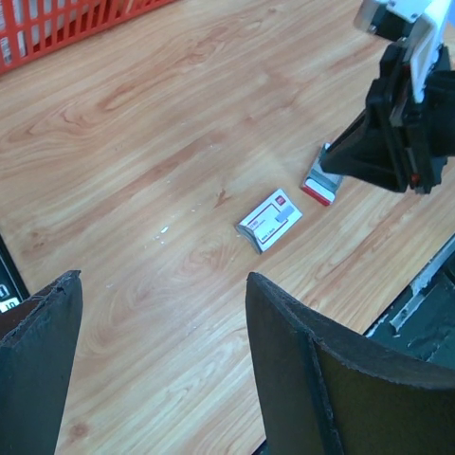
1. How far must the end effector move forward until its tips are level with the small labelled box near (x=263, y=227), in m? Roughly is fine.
0.19 metres
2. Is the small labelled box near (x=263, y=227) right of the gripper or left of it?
right
